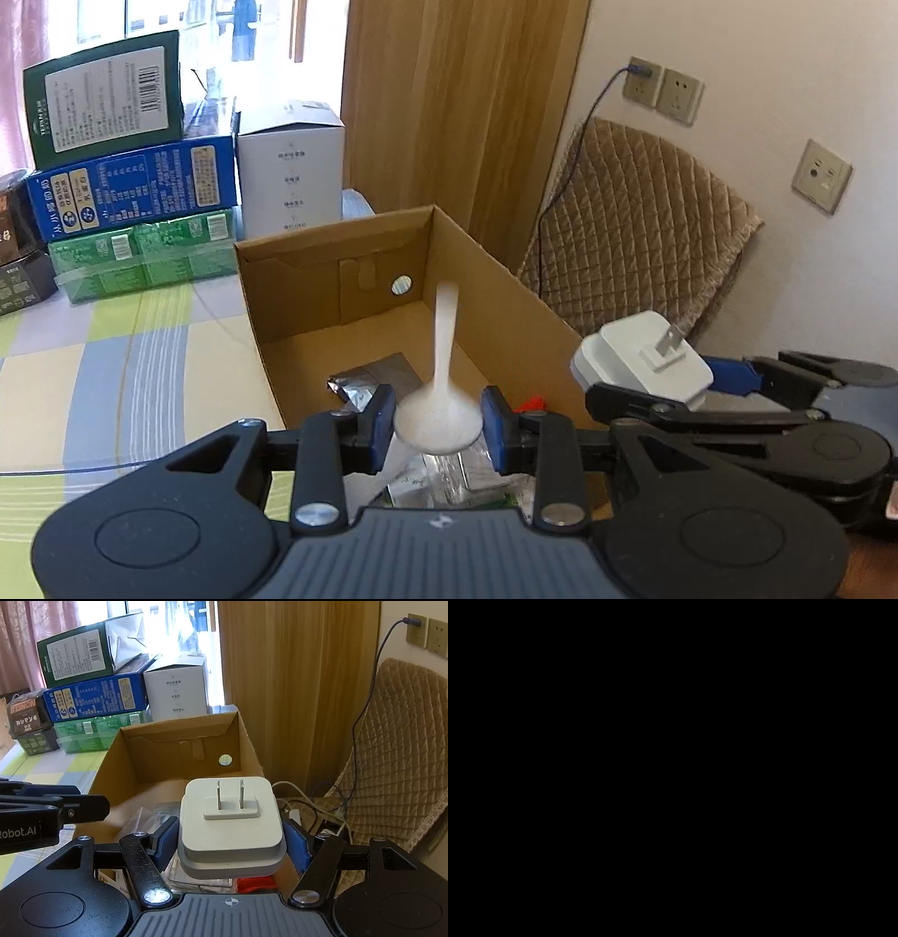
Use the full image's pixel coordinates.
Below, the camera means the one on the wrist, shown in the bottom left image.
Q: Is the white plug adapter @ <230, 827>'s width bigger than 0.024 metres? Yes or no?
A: yes
